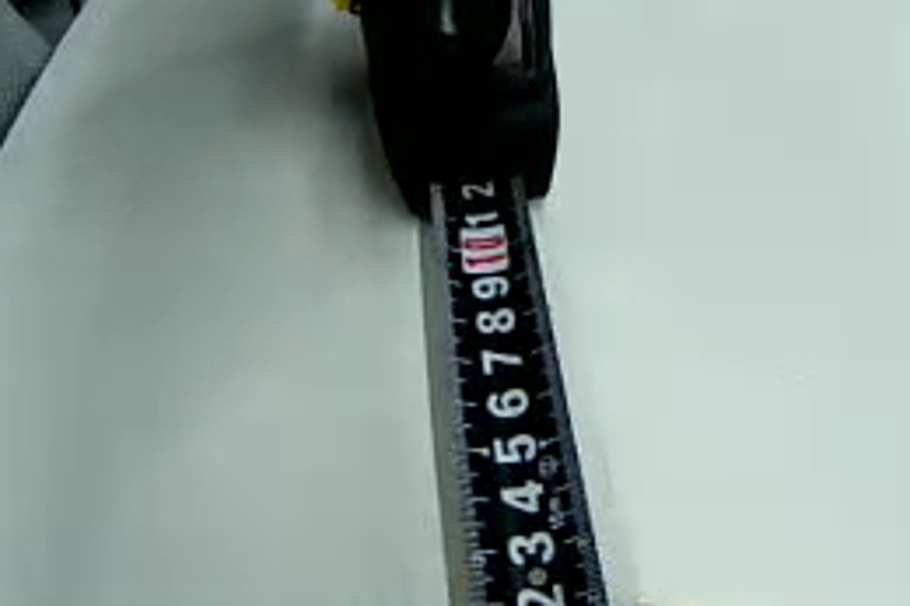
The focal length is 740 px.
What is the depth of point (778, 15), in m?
0.25
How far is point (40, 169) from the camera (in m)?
0.21
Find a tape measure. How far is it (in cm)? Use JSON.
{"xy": [540, 600], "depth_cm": 11.3}
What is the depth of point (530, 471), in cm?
13.2
